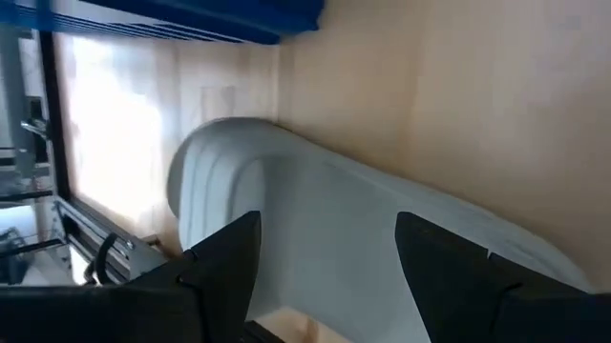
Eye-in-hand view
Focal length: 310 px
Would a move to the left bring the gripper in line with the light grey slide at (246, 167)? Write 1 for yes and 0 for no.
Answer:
1
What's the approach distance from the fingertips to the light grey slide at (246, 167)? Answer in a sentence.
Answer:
To be level with the light grey slide at (246, 167), the gripper must still advance 5.8 cm.
